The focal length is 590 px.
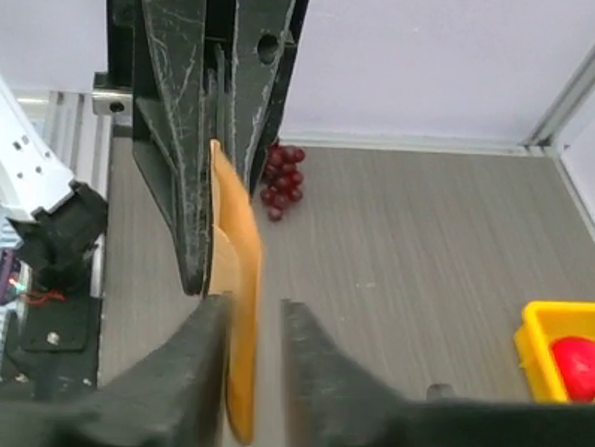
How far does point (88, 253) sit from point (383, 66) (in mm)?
503

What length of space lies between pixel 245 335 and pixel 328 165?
75.5 cm

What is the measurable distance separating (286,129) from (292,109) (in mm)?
32

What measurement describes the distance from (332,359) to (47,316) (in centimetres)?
60.6

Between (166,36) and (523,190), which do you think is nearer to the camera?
(166,36)

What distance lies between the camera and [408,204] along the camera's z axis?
0.859 m

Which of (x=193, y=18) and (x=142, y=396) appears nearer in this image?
(x=142, y=396)

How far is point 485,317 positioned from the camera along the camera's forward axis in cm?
76.4

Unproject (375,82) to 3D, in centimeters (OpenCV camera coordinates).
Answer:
(11.8, -21.4, 90.8)

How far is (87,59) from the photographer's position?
31.78 inches

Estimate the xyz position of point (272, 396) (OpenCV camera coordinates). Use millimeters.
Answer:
(-28, 192, 641)

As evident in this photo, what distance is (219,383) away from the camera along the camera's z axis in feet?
0.375

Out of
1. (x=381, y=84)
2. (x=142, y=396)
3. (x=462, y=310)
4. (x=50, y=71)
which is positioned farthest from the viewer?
(x=381, y=84)

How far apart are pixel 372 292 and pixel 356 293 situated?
0.023 meters

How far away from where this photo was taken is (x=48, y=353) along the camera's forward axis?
0.611 meters

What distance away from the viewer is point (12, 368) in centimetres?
59.4

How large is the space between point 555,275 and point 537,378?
0.643 feet

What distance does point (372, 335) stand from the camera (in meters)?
0.714

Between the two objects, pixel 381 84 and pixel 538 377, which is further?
pixel 381 84

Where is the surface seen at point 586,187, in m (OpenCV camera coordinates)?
(0.457, -0.056, 0.953)

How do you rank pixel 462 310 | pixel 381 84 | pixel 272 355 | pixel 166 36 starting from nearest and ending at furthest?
pixel 166 36 → pixel 272 355 → pixel 462 310 → pixel 381 84

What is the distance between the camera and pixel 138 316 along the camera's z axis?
26.15 inches

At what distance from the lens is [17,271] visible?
665mm
